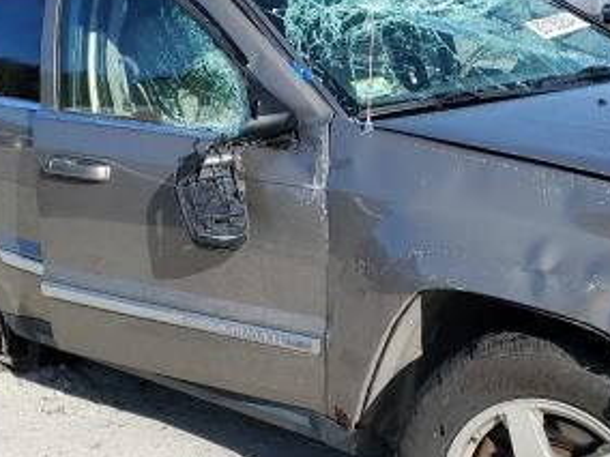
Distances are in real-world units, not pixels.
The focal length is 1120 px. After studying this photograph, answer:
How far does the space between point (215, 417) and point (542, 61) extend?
195cm

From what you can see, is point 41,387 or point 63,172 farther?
point 41,387

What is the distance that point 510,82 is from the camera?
3.60 meters

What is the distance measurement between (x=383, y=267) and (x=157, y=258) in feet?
3.09

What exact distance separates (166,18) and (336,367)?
134cm

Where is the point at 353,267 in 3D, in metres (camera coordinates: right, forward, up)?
(0.13, 3.09, -0.11)

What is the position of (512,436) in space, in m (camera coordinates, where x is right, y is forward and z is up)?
(0.53, 2.85, -0.54)

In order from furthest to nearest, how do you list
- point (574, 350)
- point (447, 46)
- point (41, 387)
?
point (41, 387)
point (447, 46)
point (574, 350)

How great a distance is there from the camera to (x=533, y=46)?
3929 millimetres

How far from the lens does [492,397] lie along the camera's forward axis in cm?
284

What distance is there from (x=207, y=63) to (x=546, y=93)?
1.08 meters

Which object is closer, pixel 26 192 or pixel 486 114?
pixel 486 114

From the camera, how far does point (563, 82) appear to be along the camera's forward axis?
3693 mm

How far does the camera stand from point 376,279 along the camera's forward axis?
3.03m

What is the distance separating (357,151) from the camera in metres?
3.11

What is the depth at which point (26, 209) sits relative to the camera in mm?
4236

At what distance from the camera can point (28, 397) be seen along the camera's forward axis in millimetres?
4941

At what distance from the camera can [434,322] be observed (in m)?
3.05

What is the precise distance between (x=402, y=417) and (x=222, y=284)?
2.30 ft

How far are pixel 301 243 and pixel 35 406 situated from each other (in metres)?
2.08

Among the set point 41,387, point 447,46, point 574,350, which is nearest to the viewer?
point 574,350

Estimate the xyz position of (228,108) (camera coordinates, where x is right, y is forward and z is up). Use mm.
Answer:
(-231, 3529, 372)
